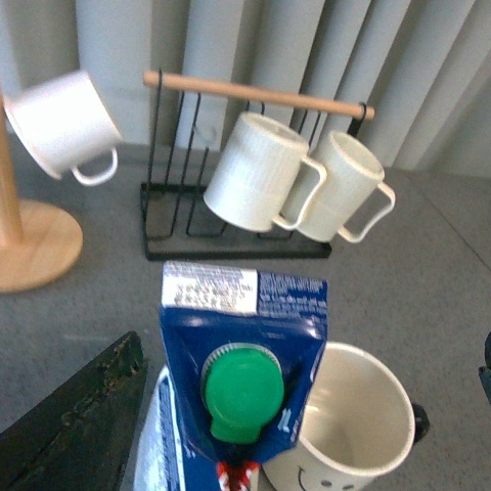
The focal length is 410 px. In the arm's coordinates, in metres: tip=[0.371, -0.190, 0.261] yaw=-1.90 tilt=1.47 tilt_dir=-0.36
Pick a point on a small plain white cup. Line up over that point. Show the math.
Small plain white cup: at (59, 122)
Where the gripper would land: (234, 478)
Offset right in the picture ≈ -0.158 m
Offset up in the picture ≈ 0.247 m
Picture right, in the arm's axes = (cos(yaw), sin(yaw)) = (cos(-1.90), sin(-1.90)) = (-0.323, -0.946)
Picture up, in the arm's axes = (-sin(yaw), cos(yaw)) = (0.946, -0.323)
Move = offset right * picture right + offset up * picture up = -0.158 * (-0.323, -0.946) + 0.247 * (0.946, -0.323) = (0.285, 0.070) m
Target = tip + move = (0.371, -0.190) + (0.285, 0.070) = (0.656, -0.120) m
Distance to move = sqrt(0.285^2 + 0.070^2) = 0.293 m
Already lined up (within 0.02 m)? 0.293 >= 0.02, so no
